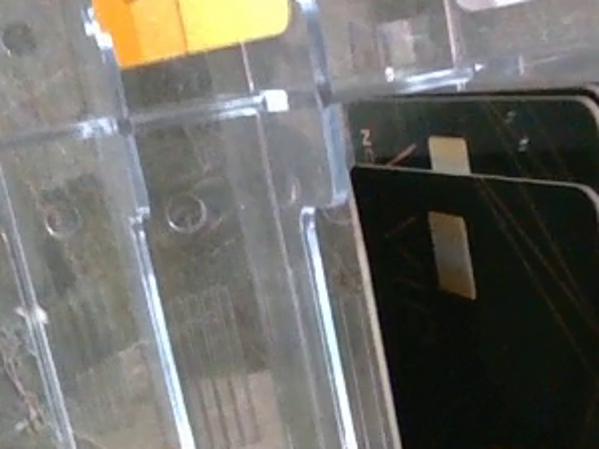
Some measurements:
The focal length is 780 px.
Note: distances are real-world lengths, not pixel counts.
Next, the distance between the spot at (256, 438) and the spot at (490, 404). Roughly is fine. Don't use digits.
nine centimetres
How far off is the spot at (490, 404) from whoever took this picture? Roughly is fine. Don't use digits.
ten centimetres
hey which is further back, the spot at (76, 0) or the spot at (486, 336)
the spot at (76, 0)
